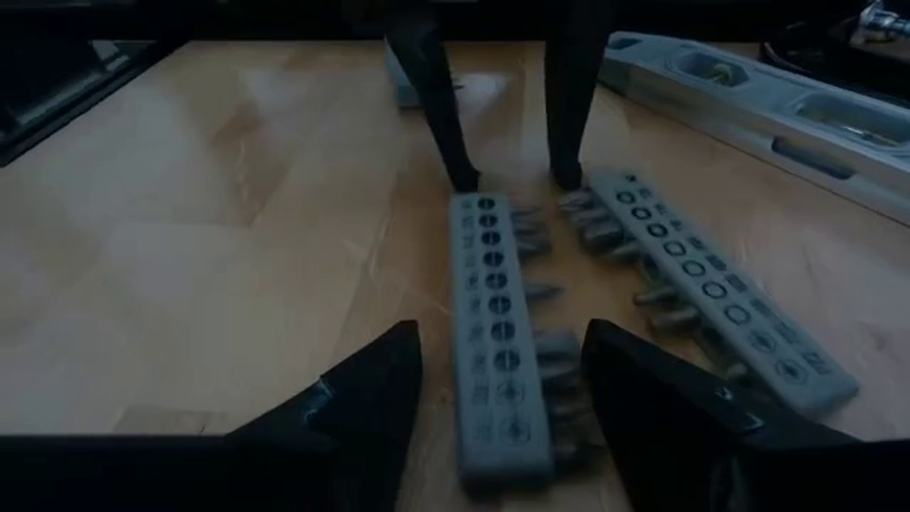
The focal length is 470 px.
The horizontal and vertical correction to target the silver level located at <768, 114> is 9.7cm right and 4.6cm up.
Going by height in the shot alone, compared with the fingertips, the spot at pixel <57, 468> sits lower.
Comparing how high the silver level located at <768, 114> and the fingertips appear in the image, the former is higher.
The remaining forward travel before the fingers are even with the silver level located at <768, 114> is 7.3cm.
